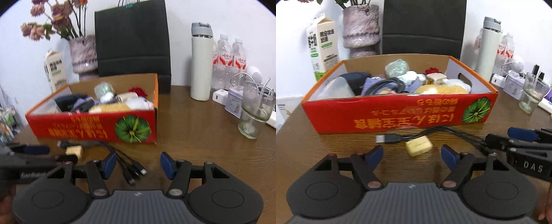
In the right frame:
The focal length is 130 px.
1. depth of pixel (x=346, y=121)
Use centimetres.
Roughly 17.2 centimetres.
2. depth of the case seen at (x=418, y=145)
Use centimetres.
Roughly 17.0 centimetres.
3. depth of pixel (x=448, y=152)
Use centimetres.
Roughly 12.3 centimetres.
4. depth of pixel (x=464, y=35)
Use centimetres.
Roughly 41.3 centimetres.
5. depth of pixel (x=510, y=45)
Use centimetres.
Roughly 37.3 centimetres.
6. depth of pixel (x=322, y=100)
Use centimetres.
Roughly 14.3 centimetres.
